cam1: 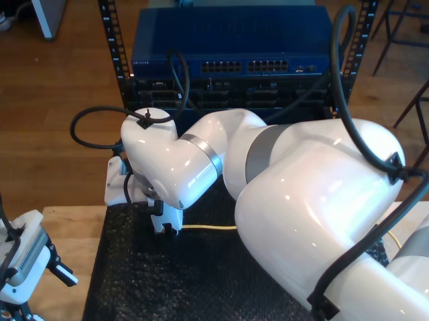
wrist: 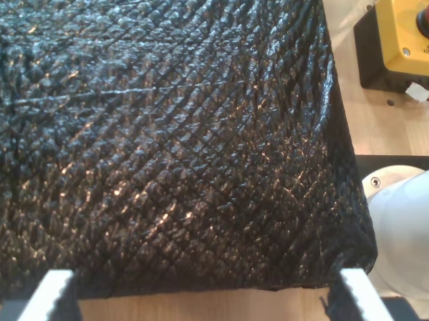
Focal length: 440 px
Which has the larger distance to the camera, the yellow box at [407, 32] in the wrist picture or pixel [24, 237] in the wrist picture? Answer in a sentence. Of the pair the yellow box at [407, 32] in the wrist picture and pixel [24, 237] in the wrist picture, the one farther out is the yellow box at [407, 32] in the wrist picture.
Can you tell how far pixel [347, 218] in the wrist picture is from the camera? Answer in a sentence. Looking through the camera, pixel [347, 218] in the wrist picture is about 25.3 centimeters away.
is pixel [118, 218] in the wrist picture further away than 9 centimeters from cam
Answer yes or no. Yes.
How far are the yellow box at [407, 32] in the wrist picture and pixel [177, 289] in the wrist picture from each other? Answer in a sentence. Pixel [177, 289] in the wrist picture lies at a distance from the yellow box at [407, 32] in the wrist picture of about 28.3 centimeters.
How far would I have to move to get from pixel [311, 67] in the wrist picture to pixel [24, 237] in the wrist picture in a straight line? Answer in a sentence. The real-world distance between pixel [311, 67] in the wrist picture and pixel [24, 237] in the wrist picture is approximately 20.1 centimeters.
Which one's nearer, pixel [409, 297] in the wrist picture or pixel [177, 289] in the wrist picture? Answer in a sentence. Pixel [409, 297] in the wrist picture and pixel [177, 289] in the wrist picture differ in depth, and the closer of them is pixel [177, 289] in the wrist picture.
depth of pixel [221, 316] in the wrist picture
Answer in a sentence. From where the picture was taken, pixel [221, 316] in the wrist picture is about 31.0 centimeters away.
